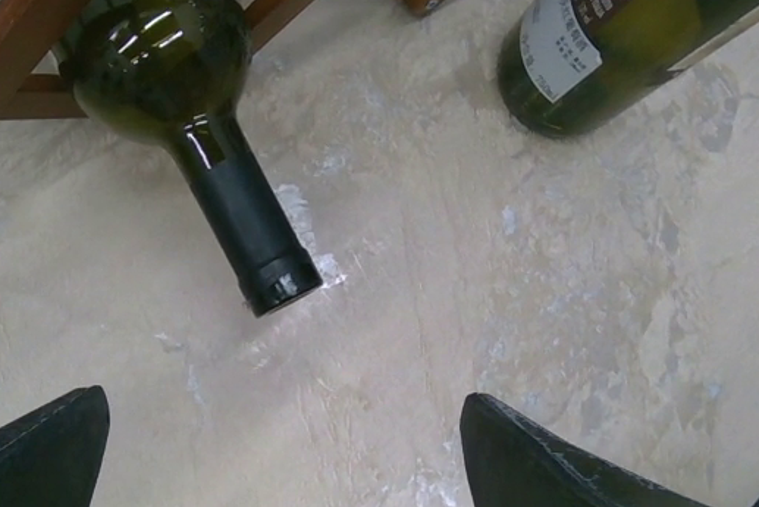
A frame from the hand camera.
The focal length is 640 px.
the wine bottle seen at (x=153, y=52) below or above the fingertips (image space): above
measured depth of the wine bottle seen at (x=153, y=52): 0.22 m
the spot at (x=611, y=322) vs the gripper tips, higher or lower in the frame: higher
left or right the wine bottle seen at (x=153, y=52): left
